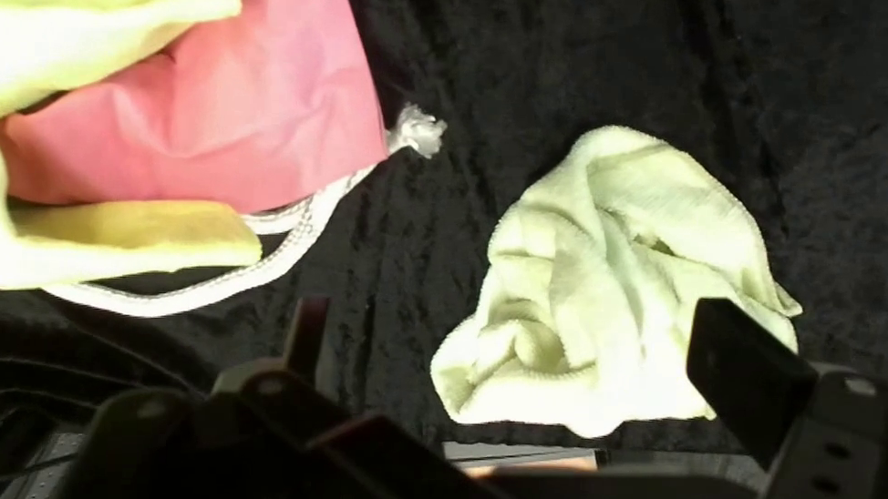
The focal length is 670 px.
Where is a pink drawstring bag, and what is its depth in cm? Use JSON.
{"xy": [211, 116], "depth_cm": 32.6}
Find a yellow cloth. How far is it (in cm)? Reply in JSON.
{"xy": [12, 51], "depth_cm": 27.7}
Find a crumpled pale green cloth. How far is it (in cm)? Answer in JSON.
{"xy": [612, 260], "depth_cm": 31.0}
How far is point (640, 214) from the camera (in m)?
0.326
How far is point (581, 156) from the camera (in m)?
0.323
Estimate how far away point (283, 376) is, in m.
0.116
